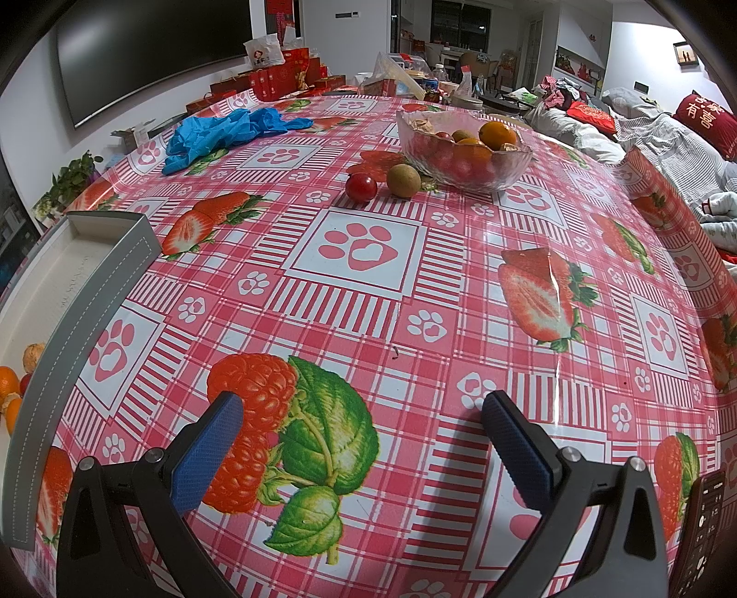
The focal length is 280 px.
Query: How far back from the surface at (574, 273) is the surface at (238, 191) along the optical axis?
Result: The gap is 5.8 cm.
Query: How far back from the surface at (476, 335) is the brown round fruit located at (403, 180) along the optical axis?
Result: The gap is 5.7 cm.
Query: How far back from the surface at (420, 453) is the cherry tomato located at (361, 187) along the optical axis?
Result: The gap is 8.5 cm.
